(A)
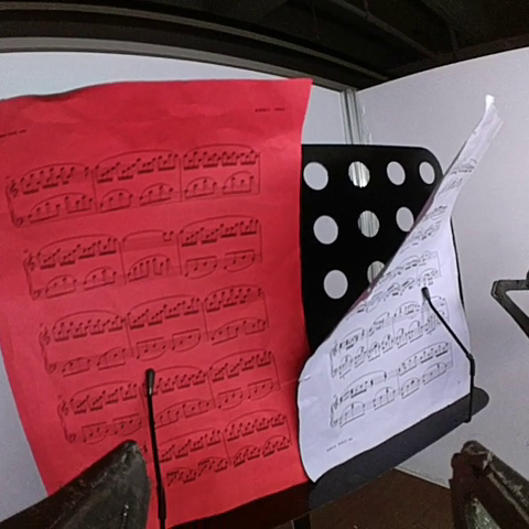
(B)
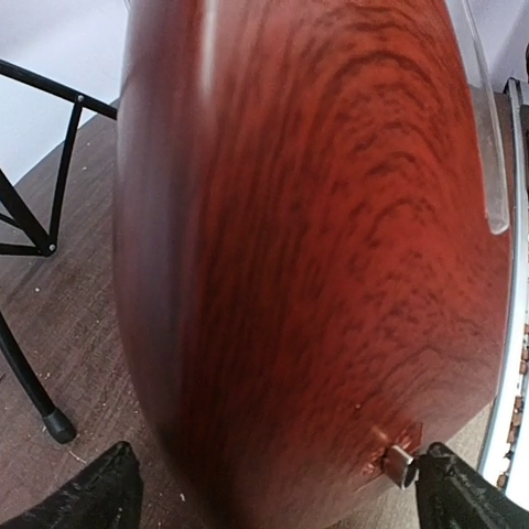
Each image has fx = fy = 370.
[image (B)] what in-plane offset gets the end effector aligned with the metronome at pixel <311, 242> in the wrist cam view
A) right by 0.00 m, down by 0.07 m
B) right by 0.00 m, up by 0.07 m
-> B
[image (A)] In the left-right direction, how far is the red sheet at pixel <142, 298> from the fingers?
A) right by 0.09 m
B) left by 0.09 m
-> B
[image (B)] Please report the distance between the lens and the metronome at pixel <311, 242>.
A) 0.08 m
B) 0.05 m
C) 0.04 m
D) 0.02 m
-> B
